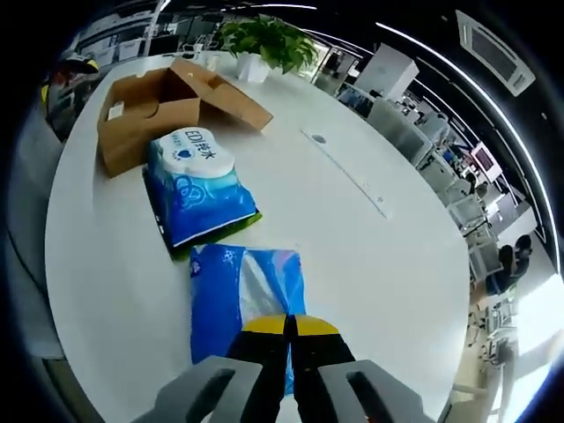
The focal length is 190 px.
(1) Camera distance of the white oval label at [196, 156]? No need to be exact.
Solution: 15 centimetres
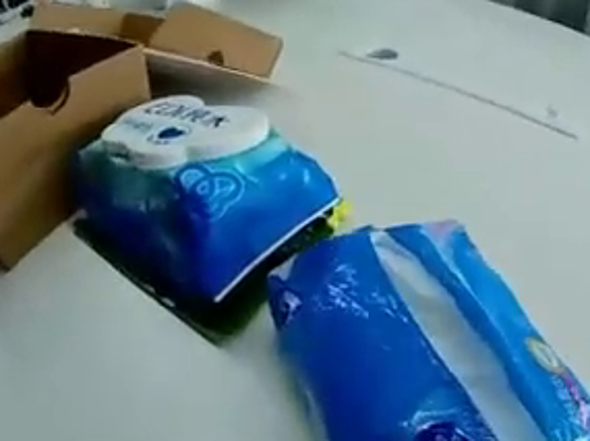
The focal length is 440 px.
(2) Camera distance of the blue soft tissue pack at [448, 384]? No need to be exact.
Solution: 12 centimetres
